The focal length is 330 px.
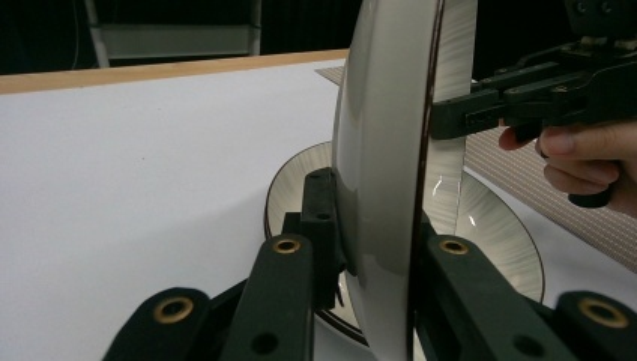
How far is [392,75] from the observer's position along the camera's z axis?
0.066 m

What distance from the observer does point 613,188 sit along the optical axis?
220 millimetres

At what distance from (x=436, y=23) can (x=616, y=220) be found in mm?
384

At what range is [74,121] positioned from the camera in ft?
0.992

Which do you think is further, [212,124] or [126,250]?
[212,124]

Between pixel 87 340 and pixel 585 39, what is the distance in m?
0.331

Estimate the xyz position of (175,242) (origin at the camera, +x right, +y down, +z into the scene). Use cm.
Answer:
(-9.6, 4.1, 21.7)

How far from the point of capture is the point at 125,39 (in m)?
1.442

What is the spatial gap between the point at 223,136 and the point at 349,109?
27.0 cm

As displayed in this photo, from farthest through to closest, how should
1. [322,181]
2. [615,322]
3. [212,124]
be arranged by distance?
[212,124], [322,181], [615,322]

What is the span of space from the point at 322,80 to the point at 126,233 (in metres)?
0.347

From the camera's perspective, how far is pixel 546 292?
0.235 metres

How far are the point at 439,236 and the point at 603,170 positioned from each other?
0.196 meters

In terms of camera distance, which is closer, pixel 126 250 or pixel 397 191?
pixel 397 191

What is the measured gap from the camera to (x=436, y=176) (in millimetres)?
208

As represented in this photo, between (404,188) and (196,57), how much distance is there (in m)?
1.834

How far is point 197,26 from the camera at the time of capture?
158.4cm

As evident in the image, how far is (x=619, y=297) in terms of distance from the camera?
244mm

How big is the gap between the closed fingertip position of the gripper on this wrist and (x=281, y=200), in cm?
10.4

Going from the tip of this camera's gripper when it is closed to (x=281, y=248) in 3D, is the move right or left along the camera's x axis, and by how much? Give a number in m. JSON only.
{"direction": "left", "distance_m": 0.018}

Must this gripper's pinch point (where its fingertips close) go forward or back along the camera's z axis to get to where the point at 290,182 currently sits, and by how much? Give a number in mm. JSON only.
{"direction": "forward", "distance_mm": 111}

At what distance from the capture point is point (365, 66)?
0.225ft

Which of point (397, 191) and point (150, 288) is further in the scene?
point (150, 288)

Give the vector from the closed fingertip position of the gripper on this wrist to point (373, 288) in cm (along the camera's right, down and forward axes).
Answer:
(0.3, 1.7, -3.9)

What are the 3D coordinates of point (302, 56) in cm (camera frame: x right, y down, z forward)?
(-2.9, -22.5, 59.0)

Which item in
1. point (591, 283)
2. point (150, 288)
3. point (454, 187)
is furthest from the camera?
point (591, 283)

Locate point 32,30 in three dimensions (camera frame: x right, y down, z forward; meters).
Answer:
(-1.104, -0.578, 1.249)
